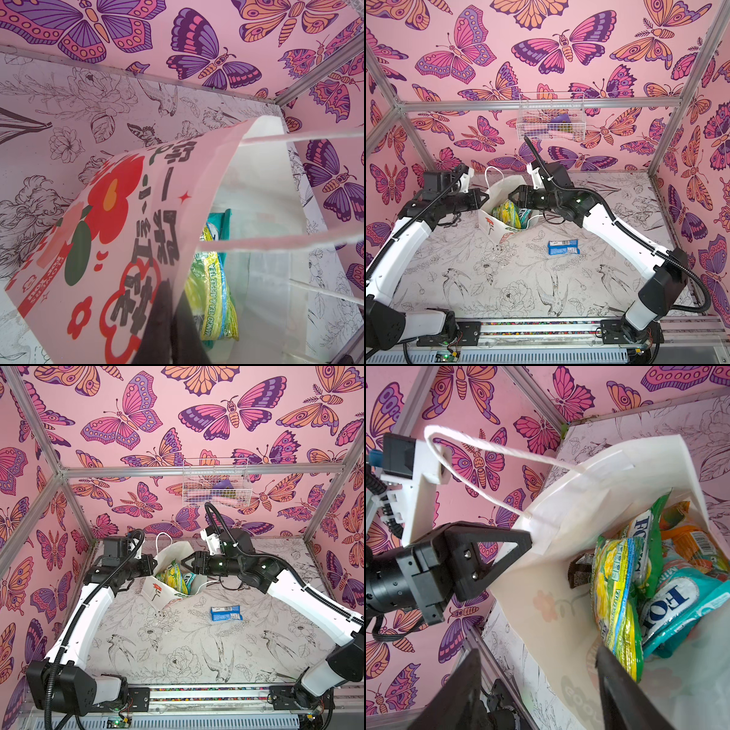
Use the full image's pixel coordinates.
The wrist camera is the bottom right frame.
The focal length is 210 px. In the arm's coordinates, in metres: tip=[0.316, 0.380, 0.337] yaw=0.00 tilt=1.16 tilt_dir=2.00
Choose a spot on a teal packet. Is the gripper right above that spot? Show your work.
Teal packet: pixel (686, 599)
Where the gripper would land: (644, 662)
Offset right in the picture ≈ 0.046 m
Offset up in the picture ≈ 0.046 m
Picture right, in the arm's axes = (cos(yaw), sin(yaw)) = (cos(0.00), sin(0.00)) = (1.000, 0.000)
Picture up, in the arm's axes = (-sin(yaw), cos(yaw)) = (0.000, 1.000)
Move = offset right * picture right + offset up * picture up = 0.046 * (1.000, 0.000) + 0.046 * (0.000, 1.000) = (0.046, 0.046) m
Target = tip + move = (0.316, 0.380) + (0.046, 0.046) = (0.362, 0.426) m
Distance to move = sqrt(0.046^2 + 0.046^2) = 0.065 m
Lined up (within 0.02 m)? 0.065 >= 0.02, so no
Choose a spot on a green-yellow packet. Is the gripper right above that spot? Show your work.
Green-yellow packet: pixel (614, 592)
Where the gripper would land: (644, 662)
Offset right in the picture ≈ -0.010 m
Offset up in the picture ≈ 0.059 m
Picture right, in the arm's axes = (cos(yaw), sin(yaw)) = (cos(0.00), sin(0.00)) = (1.000, 0.000)
Picture up, in the arm's axes = (-sin(yaw), cos(yaw)) = (0.000, 1.000)
Move = offset right * picture right + offset up * picture up = -0.010 * (1.000, 0.000) + 0.059 * (0.000, 1.000) = (-0.010, 0.059) m
Target = tip + move = (0.316, 0.380) + (-0.010, 0.059) = (0.306, 0.439) m
Distance to move = sqrt((-0.010)^2 + 0.059^2) = 0.060 m
Lined up (within 0.02 m)? 0.060 >= 0.02, so no
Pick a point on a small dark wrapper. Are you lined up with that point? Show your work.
Small dark wrapper: pixel (581, 568)
Where the gripper would land: (644, 662)
Offset right in the picture ≈ -0.085 m
Offset up in the picture ≈ 0.128 m
Picture right, in the arm's axes = (cos(yaw), sin(yaw)) = (cos(0.00), sin(0.00)) = (1.000, 0.000)
Picture up, in the arm's axes = (-sin(yaw), cos(yaw)) = (0.000, 1.000)
Move = offset right * picture right + offset up * picture up = -0.085 * (1.000, 0.000) + 0.128 * (0.000, 1.000) = (-0.085, 0.128) m
Target = tip + move = (0.316, 0.380) + (-0.085, 0.128) = (0.231, 0.508) m
Distance to move = sqrt((-0.085)^2 + 0.128^2) = 0.154 m
Lined up (within 0.02 m)? 0.154 >= 0.02, so no
